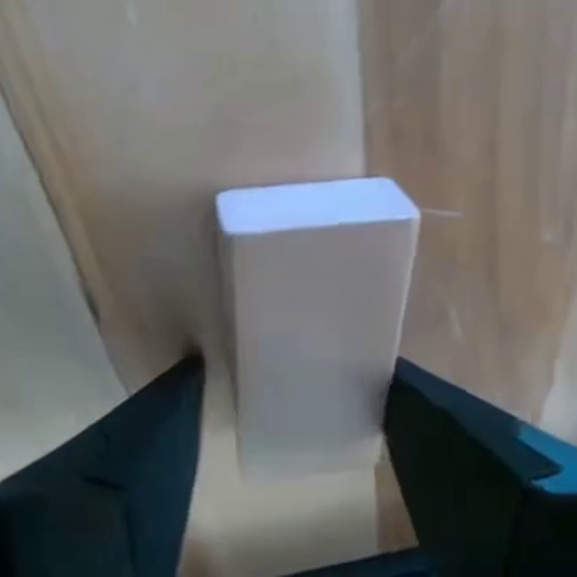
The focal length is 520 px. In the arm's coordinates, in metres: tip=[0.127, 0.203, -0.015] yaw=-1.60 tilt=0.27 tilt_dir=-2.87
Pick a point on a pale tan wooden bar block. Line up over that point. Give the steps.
Pale tan wooden bar block: at (316, 305)
Going straight down, the gripper lands at: (295, 378)
Gap right in the image ~ 0.000 m
Gap up in the image ~ 0.028 m
Image right, in the arm's axes = (cos(yaw), sin(yaw)) = (cos(-1.60), sin(-1.60)) = (-0.029, -1.000)
Image up, in the arm's axes = (-sin(yaw), cos(yaw)) = (1.000, -0.029)
Move = gap right * image right + gap up * image up = 0.000 * (-0.029, -1.000) + 0.028 * (1.000, -0.029) = (0.028, -0.001) m
Target = tip + move = (0.127, 0.203) + (0.028, -0.001) = (0.155, 0.202) m
Length of the move = sqrt(0.028**2 + (-0.001)**2) = 0.028 m
Already lined up (within 0.02 m)? 0.028 >= 0.02, so no
